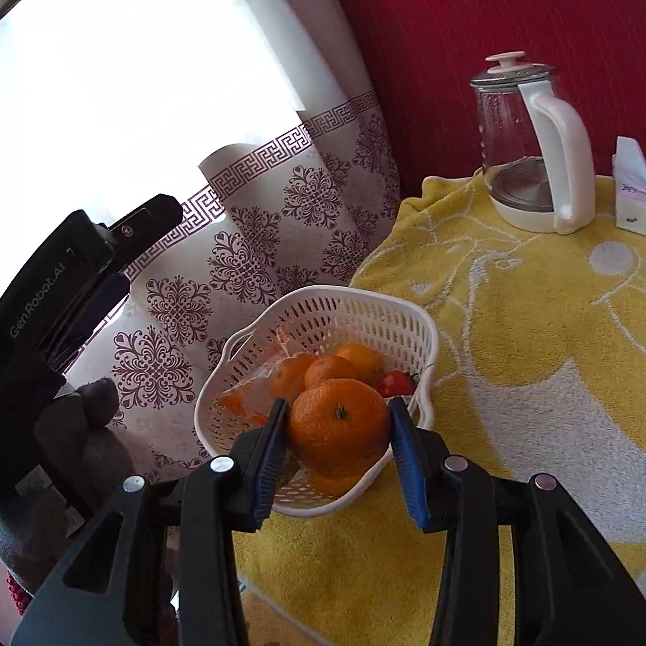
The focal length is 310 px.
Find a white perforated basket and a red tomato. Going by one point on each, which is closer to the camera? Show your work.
White perforated basket: pixel (322, 317), depth ≈ 28.5 cm
Red tomato: pixel (397, 382), depth ≈ 22.9 cm
Compare the depths: 22.9 < 28.5
Closer to the camera: red tomato
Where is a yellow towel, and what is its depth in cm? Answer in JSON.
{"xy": [590, 348], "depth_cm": 18.5}
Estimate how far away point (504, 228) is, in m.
0.33
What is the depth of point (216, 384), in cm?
24.2
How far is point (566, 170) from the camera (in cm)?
20.4
